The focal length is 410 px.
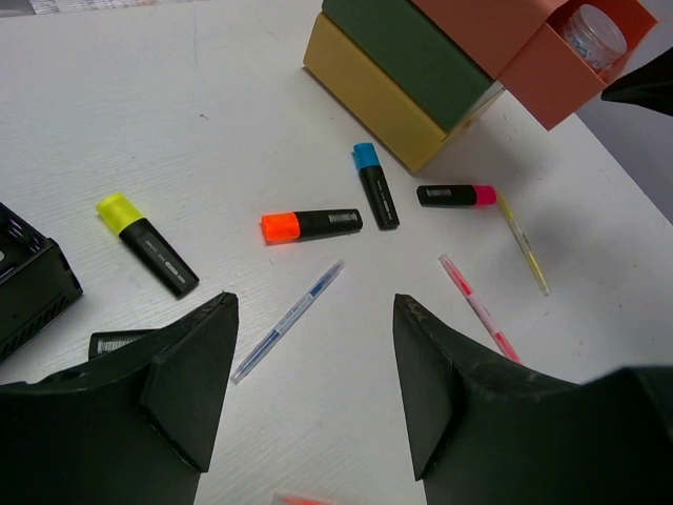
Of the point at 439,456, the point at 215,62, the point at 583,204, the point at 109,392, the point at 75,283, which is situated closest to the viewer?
the point at 109,392

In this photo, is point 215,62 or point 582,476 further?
point 215,62

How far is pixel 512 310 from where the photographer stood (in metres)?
0.46

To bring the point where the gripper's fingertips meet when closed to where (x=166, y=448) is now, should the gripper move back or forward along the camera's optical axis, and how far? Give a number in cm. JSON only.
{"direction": "back", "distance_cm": 6.3}

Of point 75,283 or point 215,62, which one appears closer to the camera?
point 75,283

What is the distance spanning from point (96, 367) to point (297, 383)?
0.29m

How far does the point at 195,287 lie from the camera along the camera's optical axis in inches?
14.15

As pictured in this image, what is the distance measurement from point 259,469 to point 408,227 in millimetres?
286

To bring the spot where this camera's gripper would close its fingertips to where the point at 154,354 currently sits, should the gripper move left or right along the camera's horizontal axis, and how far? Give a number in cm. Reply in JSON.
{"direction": "left", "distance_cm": 3.2}

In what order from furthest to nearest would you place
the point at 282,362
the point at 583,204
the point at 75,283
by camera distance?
the point at 583,204 → the point at 282,362 → the point at 75,283

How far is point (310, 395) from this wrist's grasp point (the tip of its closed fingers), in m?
0.23

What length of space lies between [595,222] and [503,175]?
15.7 centimetres

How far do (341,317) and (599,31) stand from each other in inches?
13.86

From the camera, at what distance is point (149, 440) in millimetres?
78

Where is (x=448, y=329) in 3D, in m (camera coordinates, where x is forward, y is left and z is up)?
(0.105, -0.031, -0.019)

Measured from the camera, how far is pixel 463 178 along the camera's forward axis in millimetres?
529

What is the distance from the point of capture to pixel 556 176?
1.962 feet

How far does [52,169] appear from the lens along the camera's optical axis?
0.36 m

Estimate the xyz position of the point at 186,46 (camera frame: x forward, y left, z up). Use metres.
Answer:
(0.471, 0.163, 0.241)

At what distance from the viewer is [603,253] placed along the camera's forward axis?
0.56 m

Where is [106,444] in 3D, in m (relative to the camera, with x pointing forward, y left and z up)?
(0.064, 0.035, -0.029)

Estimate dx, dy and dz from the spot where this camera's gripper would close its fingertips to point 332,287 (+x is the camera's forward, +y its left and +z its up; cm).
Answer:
(25.3, -0.9, -1.4)

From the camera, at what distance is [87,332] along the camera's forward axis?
1.041ft

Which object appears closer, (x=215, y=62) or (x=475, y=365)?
(x=475, y=365)

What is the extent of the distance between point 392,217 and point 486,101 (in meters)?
0.17

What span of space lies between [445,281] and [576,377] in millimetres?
183

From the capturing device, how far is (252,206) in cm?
41.2
